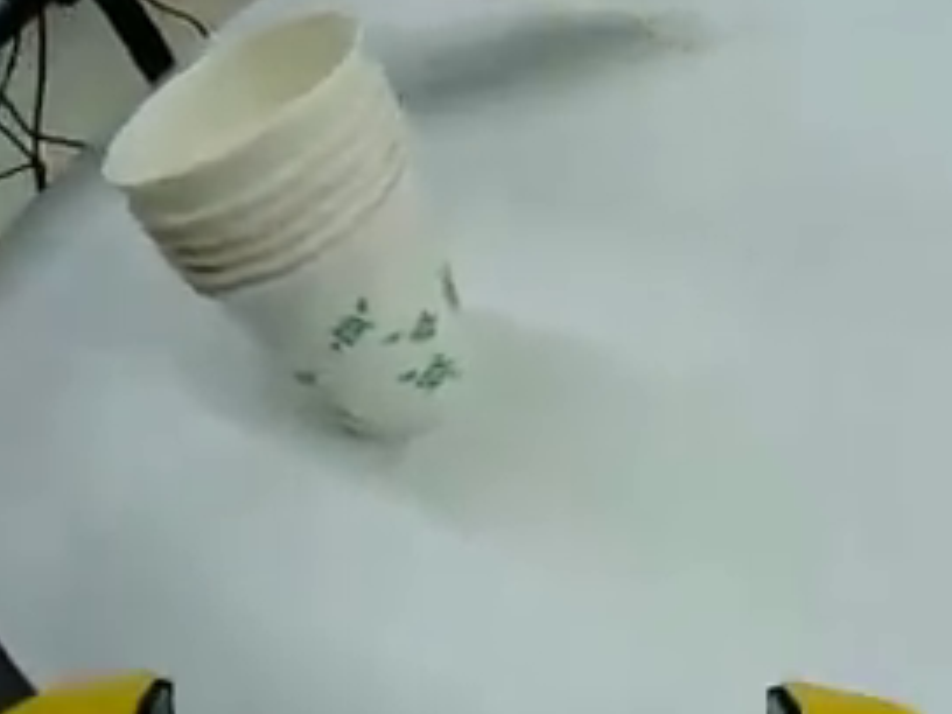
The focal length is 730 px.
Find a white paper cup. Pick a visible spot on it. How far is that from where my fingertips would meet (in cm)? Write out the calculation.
Where the fingertips would meet: pixel (525, 634), depth ≈ 12.8 cm
White paper cup: pixel (362, 327), depth ≈ 19.0 cm
Ahead = object depth - fingertip depth = 19.0 - 12.8 = 6.2 cm
Right of the fingertips ≈ -3.8 cm
Down from the fingertips ≈ -5.7 cm
Distance = √(ahead² + right² + down²) = √(6.2² + (-3.8)² + (-5.7)²) = 9.2 cm
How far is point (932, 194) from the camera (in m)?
0.226
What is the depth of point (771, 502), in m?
0.179
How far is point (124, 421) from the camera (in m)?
0.287
